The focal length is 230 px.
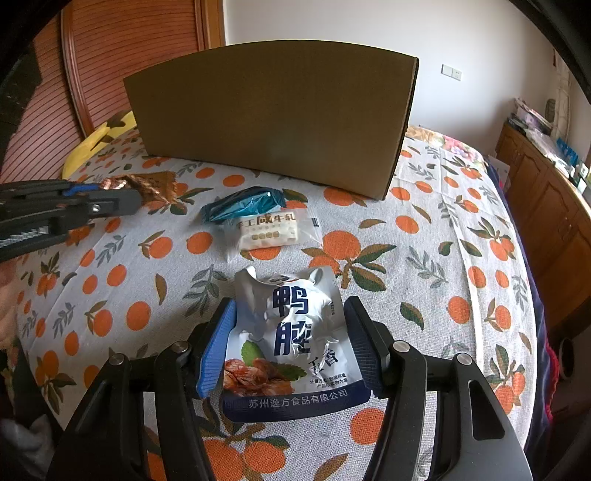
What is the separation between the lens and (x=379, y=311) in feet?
0.398

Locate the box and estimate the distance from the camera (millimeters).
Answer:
(273, 115), 157 millimeters

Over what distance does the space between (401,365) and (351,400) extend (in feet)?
0.121

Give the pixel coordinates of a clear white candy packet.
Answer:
(270, 229)

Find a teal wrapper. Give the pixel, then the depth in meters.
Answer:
(242, 204), 0.158 meters

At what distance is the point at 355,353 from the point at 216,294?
0.281ft

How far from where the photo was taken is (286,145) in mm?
175

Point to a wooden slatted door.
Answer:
[122,56]

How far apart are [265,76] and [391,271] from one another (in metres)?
0.163

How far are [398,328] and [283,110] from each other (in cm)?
16.8

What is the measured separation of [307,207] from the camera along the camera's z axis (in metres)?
0.176

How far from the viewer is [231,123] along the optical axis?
175 mm

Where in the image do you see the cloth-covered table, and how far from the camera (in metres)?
(443, 259), 0.143 metres

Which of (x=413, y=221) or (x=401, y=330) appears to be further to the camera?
(x=413, y=221)

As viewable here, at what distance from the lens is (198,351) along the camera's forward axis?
0.238ft

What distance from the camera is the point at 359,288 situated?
13.2 centimetres

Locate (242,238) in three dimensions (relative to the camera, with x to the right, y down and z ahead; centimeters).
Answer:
(-3.0, -0.4, 14.3)

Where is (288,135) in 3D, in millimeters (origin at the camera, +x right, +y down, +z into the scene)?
(-1, -88, 167)

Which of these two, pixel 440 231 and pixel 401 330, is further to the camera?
pixel 440 231

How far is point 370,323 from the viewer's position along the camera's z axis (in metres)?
0.089

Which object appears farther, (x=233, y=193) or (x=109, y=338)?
(x=233, y=193)

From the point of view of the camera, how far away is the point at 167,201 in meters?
0.144

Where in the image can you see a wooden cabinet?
(554, 207)
